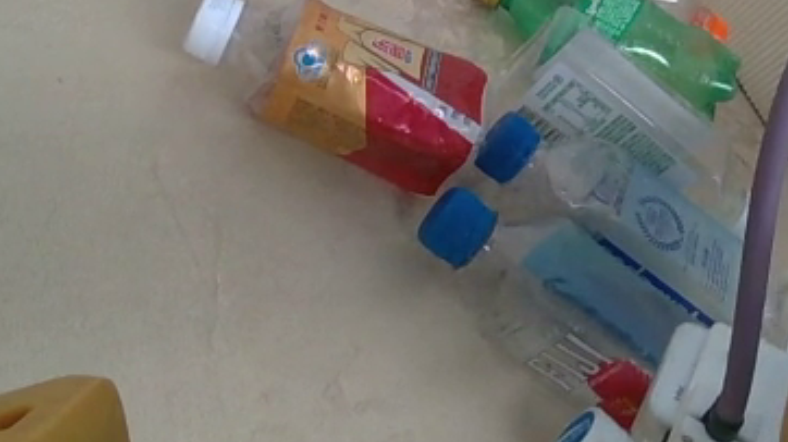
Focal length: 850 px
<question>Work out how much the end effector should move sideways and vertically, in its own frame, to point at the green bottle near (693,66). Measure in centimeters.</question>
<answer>right 14.1 cm / down 12.6 cm</answer>
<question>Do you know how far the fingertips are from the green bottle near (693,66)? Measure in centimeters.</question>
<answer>41.9 cm</answer>
